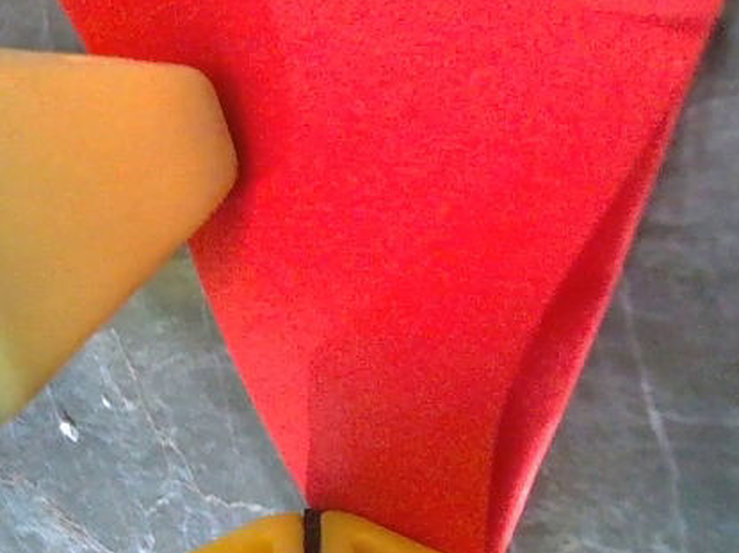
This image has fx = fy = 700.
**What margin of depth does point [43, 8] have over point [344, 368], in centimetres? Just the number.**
2.2

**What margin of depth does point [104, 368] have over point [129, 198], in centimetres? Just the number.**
4.8

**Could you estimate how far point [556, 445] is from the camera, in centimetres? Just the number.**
7.0

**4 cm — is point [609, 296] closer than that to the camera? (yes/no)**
no

